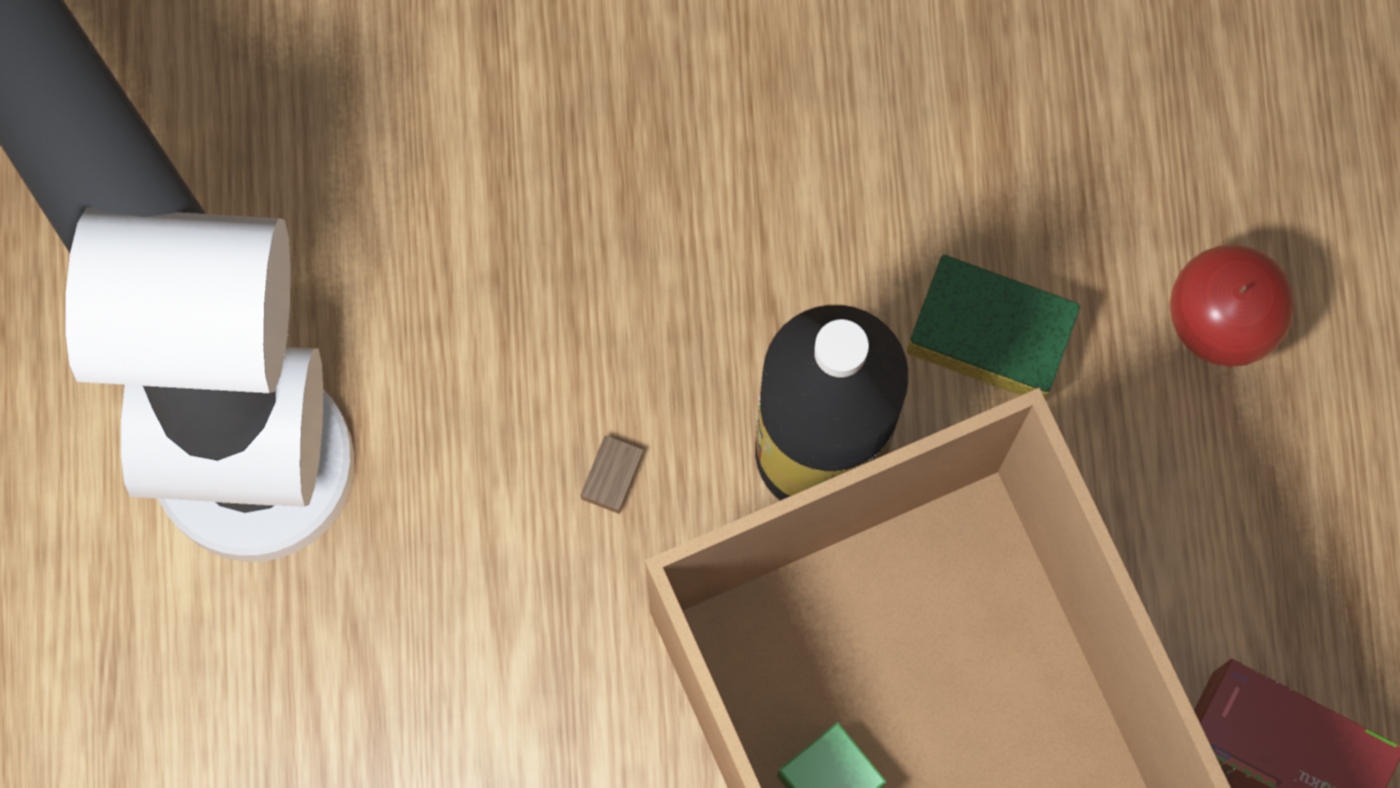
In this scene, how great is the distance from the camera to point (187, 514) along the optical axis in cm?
200.5

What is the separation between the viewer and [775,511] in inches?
71.61

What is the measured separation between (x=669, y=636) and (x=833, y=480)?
164mm

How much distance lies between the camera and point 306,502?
1.905m

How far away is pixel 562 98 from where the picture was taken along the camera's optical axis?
2.104 meters

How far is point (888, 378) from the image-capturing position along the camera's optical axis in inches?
70.81

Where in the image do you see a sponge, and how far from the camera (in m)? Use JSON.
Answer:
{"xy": [992, 328], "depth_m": 2.029}

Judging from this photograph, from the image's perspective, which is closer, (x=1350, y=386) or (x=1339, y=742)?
(x=1339, y=742)

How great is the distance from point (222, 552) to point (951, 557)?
0.484m

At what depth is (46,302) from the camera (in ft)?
6.798

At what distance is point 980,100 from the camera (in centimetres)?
210.4

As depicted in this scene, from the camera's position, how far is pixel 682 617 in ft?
5.923

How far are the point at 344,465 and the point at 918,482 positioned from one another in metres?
0.383

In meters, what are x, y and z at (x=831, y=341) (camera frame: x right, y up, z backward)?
(0.076, 0.030, -1.748)

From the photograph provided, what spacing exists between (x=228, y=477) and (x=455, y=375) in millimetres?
236

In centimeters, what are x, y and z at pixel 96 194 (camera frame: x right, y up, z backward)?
(-34.2, 11.3, -172.5)

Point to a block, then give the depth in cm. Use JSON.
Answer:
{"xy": [611, 474], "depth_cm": 203.1}

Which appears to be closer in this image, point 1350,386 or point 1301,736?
point 1301,736
